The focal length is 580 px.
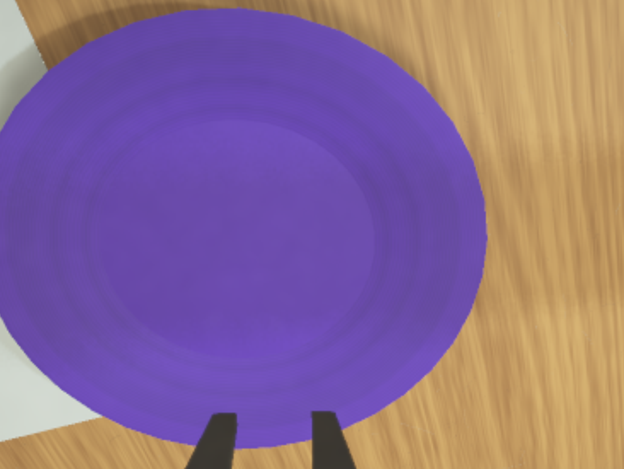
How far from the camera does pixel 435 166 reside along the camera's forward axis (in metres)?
0.28

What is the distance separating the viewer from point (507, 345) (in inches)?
13.98

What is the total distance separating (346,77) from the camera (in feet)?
0.83

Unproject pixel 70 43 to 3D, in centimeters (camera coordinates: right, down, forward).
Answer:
(-11.0, -8.7, 25.3)

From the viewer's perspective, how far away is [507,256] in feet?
1.06

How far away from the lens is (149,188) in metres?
0.28

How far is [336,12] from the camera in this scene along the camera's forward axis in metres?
0.26

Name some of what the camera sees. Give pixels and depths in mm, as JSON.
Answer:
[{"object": "plate", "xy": [231, 225], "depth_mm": 298}]

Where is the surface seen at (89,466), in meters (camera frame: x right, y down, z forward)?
(-0.146, 0.152, 0.383)

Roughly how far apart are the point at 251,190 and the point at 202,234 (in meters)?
0.04

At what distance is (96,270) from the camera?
30.5 cm

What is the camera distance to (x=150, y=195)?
287 mm

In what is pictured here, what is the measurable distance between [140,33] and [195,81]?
3.2cm
